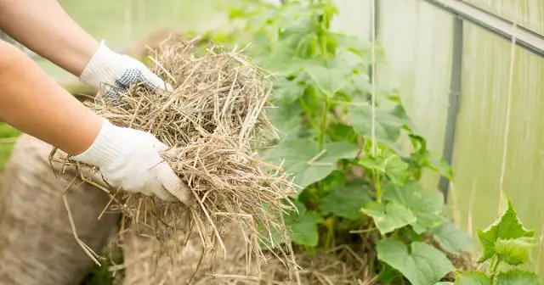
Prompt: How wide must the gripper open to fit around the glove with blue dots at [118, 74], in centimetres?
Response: 9.1 cm

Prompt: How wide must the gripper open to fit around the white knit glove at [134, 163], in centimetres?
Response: 9.7 cm

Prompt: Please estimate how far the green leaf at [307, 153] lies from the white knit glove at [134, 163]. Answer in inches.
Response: 21.0 in

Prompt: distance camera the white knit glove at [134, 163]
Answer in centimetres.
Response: 160.7 cm

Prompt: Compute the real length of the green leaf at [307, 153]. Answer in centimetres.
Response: 17.8 cm

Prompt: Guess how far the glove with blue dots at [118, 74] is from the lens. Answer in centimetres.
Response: 185.0 cm

